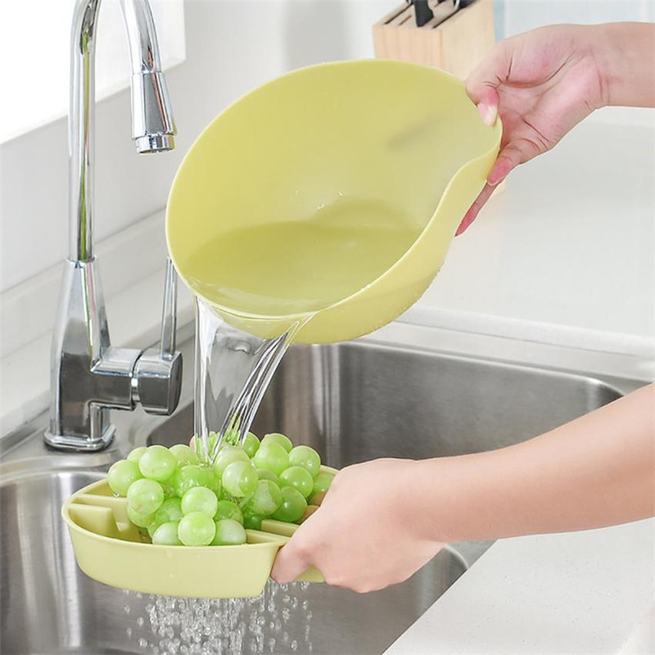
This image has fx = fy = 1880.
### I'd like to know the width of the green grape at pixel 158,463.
2.4 cm

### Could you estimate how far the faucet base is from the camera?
137.6 cm

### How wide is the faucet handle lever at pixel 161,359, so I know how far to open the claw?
3.0 cm

